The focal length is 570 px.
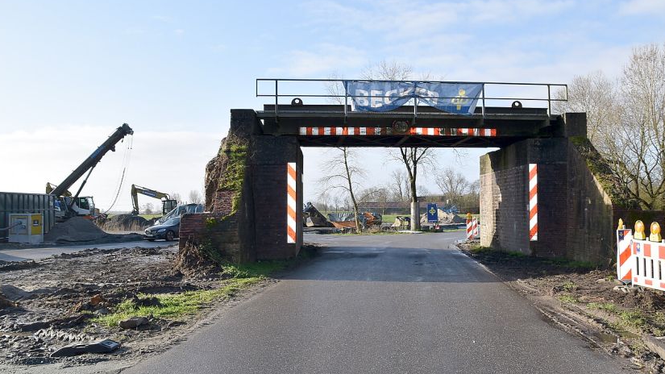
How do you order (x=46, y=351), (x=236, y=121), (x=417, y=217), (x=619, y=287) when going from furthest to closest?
(x=417, y=217) → (x=236, y=121) → (x=619, y=287) → (x=46, y=351)

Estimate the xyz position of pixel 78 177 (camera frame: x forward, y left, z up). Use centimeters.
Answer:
(4228, 1847, 66)

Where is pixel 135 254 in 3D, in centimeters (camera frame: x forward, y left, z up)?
(2177, 744, -254)

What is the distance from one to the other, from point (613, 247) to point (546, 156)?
4213 mm

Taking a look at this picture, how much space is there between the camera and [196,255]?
14.6m

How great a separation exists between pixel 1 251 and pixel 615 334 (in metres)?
24.0

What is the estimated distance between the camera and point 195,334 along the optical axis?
303 inches

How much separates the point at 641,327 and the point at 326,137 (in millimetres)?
12198

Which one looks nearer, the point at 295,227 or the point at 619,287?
the point at 619,287

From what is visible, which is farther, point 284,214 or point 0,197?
point 0,197

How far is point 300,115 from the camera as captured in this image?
16.9 meters

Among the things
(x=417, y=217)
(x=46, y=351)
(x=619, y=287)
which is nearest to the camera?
(x=46, y=351)

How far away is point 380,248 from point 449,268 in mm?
8304

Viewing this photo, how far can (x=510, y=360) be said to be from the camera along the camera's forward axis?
6.11 meters

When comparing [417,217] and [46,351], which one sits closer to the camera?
[46,351]

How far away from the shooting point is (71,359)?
646 cm

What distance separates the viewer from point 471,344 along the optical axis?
22.4ft

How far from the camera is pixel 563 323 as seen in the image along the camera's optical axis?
323 inches

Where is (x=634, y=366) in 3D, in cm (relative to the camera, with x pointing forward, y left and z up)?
(595, -322, -191)

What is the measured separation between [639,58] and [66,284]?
88.8 ft

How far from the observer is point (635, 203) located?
13.8m

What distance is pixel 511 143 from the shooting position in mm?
19002

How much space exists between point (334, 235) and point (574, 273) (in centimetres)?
2711
